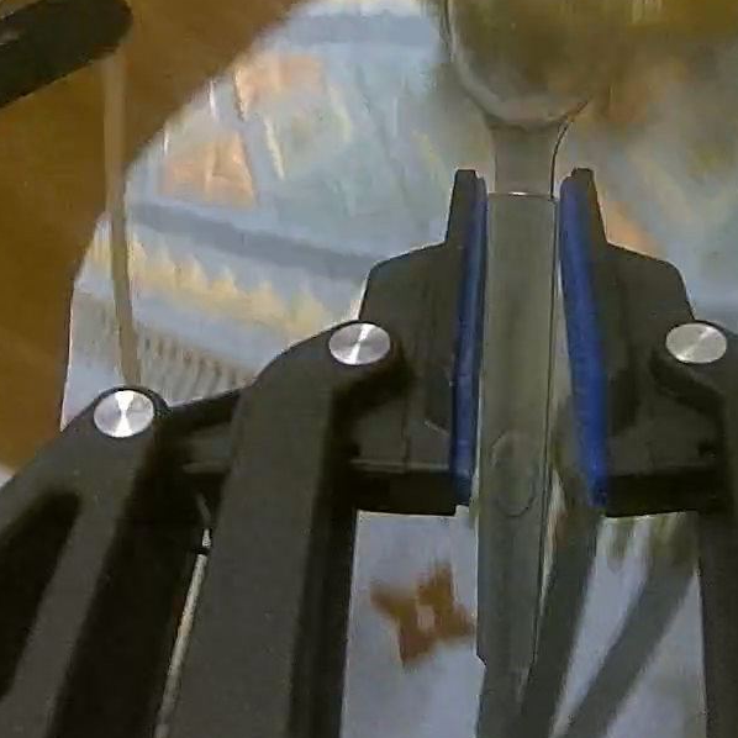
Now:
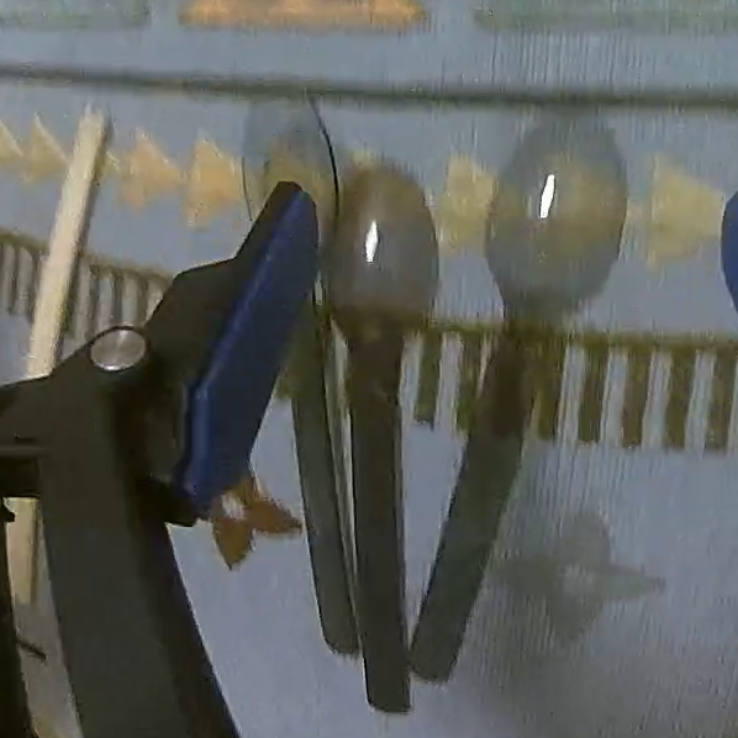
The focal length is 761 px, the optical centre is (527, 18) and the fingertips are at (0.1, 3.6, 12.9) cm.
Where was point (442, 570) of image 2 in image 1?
[599, 684]
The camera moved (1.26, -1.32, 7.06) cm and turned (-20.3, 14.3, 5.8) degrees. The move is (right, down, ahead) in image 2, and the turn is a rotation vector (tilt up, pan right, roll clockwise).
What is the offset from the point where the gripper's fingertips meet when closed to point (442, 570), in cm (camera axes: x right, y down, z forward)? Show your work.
In image 1: (599, 684)
Lens distortion: too large to triangulate
Depth by eye ≈ 16.5 cm
Right of the camera ≈ -2.3 cm
Down from the camera ≈ 15.0 cm
From the fingertips = (right, down, depth) − fingertips = (-2.3, 15.0, 16.5) − (0.1, 3.6, 12.9) = (-2.4, 11.4, 3.6) cm
Between the fingers? no
